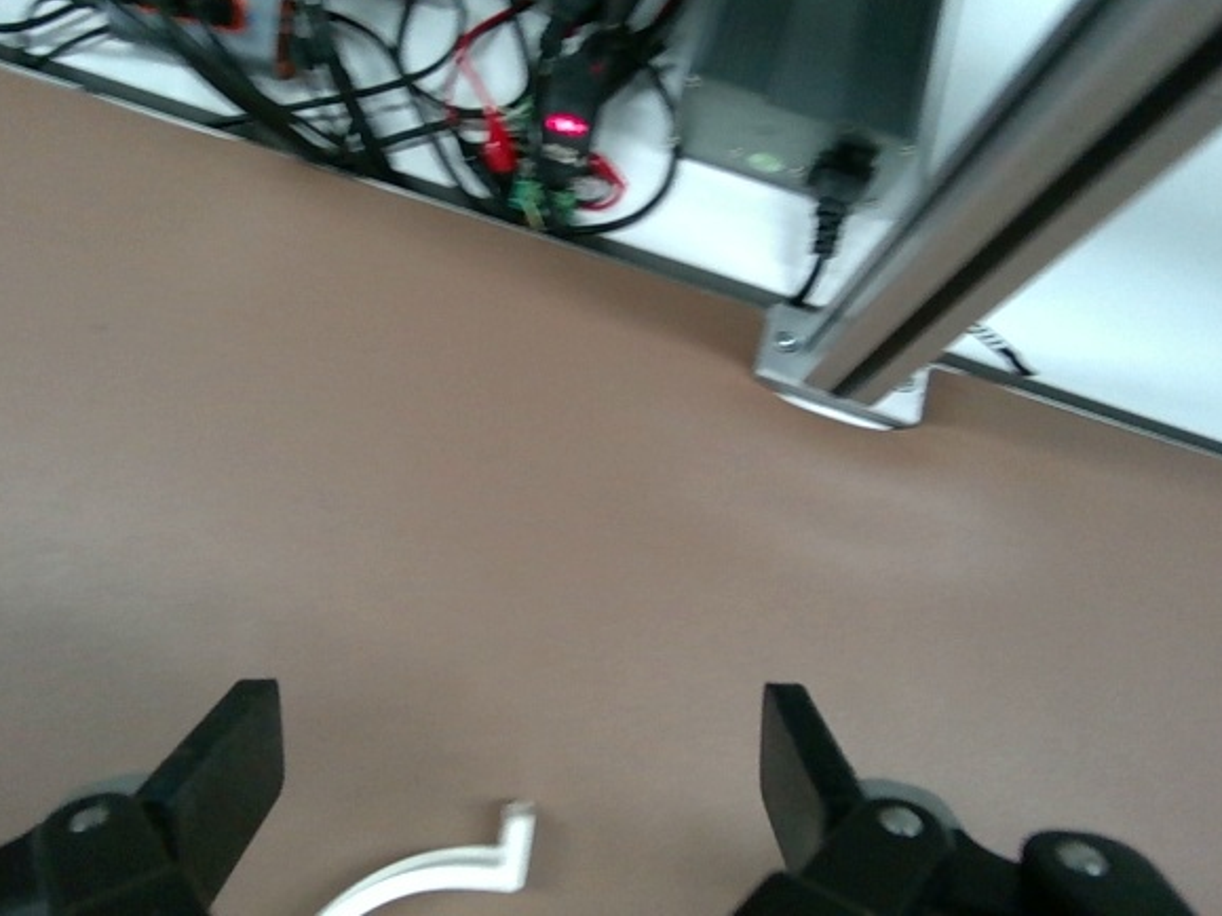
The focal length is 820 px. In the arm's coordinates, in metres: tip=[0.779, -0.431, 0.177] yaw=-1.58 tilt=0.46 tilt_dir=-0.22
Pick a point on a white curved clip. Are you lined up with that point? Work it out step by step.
White curved clip: pixel (469, 868)
Spot straight below the gripper: (506, 730)
Gap right in the image ≈ -0.014 m
Gap up in the image ≈ -0.047 m
Image right, in the arm's axes = (cos(yaw), sin(yaw)) = (cos(-1.58), sin(-1.58)) = (-0.009, -1.000)
Image up, in the arm's axes = (-sin(yaw), cos(yaw)) = (1.000, -0.009)
Move = gap right × image right + gap up × image up = -0.014 × (-0.009, -1.000) + (-0.047) × (1.000, -0.009) = (-0.047, 0.014) m
Target = tip + move = (0.779, -0.431) + (-0.047, 0.014) = (0.732, -0.417) m
Distance to move = √((-0.047)² + 0.014²) = 0.049 m
Lined up (within 0.02 m)? 0.049 ≥ 0.02, so no
